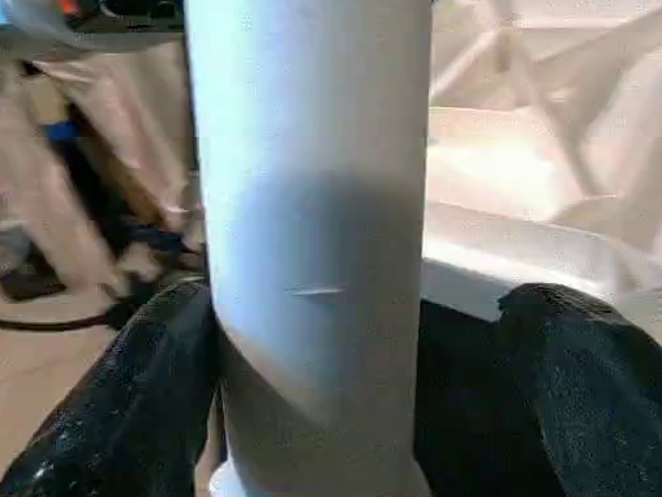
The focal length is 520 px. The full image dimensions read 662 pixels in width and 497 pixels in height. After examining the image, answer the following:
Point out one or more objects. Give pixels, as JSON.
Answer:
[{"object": "leg", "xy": [310, 211]}]

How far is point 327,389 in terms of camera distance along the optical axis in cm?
8.4

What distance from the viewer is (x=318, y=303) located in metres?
0.079

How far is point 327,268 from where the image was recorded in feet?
0.255

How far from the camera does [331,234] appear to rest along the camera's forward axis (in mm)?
77

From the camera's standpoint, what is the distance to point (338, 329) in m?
0.080

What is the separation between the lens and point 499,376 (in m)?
0.234

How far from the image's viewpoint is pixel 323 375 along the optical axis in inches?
3.27
